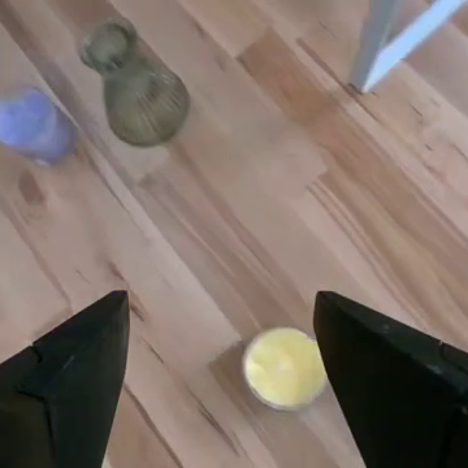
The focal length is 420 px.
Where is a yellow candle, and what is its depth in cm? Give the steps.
Position in the image: (284, 371)
Edges: (271, 331), (296, 407)
Span in pixels = √((296 - 271)² + (407 - 331)²) = 80 px
Actual span ≈ 4.8 cm
Depth = focal length × actual span / span in pixels = 420 × 4.8 / 80 = 25.2 cm
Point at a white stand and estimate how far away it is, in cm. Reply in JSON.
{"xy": [371, 70], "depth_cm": 28.5}
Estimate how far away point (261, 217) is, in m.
0.31
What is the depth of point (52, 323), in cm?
33.1
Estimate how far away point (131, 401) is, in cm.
30.9
